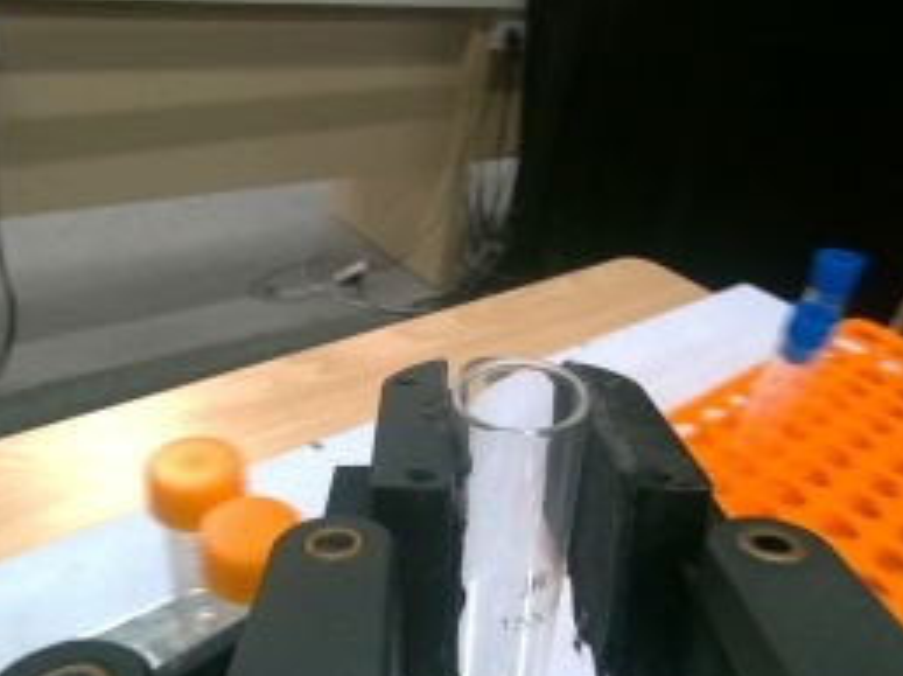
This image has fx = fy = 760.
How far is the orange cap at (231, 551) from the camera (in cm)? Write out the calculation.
Real size ≈ 2.0 cm
Endpoints: (211, 587), (262, 499)
Apparent size = √((262 - 211)² + (587 - 499)²) = 102 px
Distance = focal length × real size / apparent size = 760 × 2.0 / 102 = 14.9 cm
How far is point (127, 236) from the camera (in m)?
2.059
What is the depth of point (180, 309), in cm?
179.2
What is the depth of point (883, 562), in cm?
29.0
